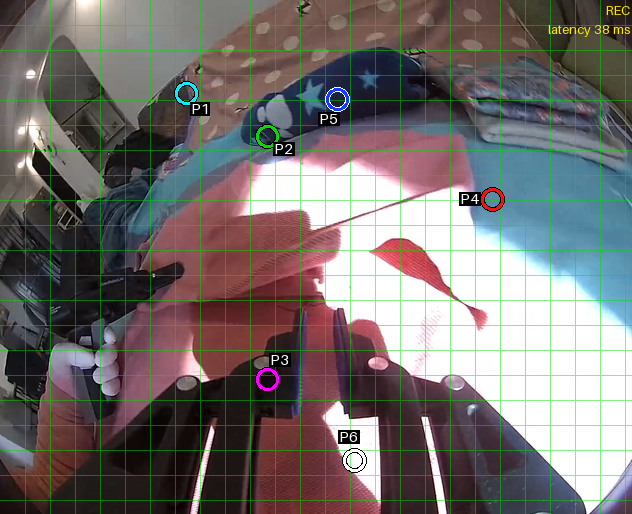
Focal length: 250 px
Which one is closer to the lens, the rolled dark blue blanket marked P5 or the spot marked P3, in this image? the spot marked P3
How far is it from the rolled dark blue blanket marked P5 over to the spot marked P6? 36.8 cm
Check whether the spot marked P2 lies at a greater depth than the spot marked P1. nope
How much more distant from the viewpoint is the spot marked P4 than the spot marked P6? 5.3 cm
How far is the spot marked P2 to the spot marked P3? 45.0 cm
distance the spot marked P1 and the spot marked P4 135.7 cm
